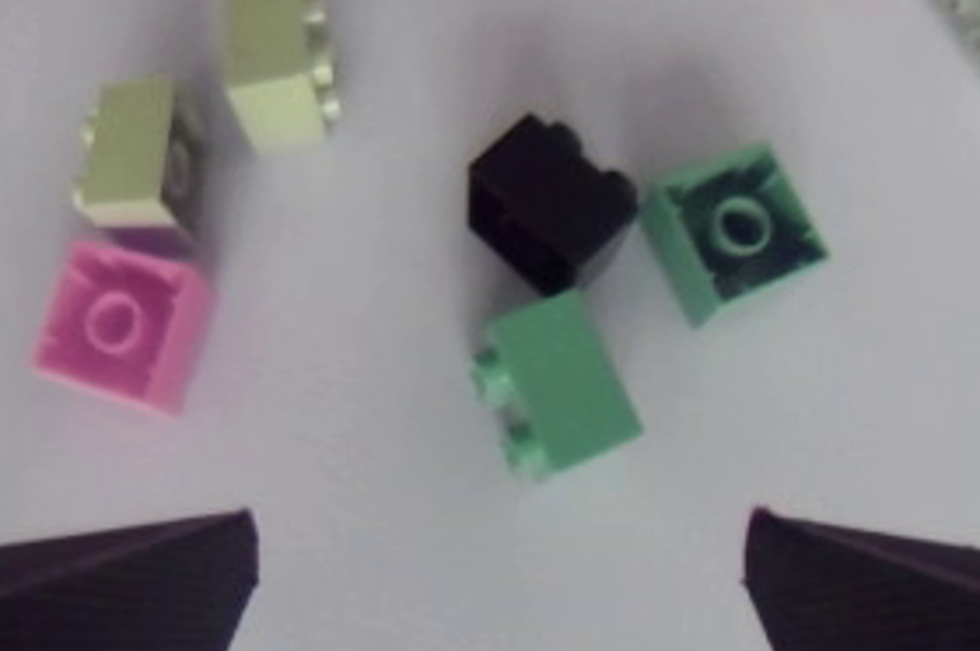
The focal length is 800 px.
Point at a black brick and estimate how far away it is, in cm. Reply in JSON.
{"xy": [544, 194], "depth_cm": 16.0}
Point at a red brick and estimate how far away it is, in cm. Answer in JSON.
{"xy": [124, 320], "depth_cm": 16.1}
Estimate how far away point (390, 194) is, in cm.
19.1
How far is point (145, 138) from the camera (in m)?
0.158
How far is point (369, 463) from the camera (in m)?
0.174
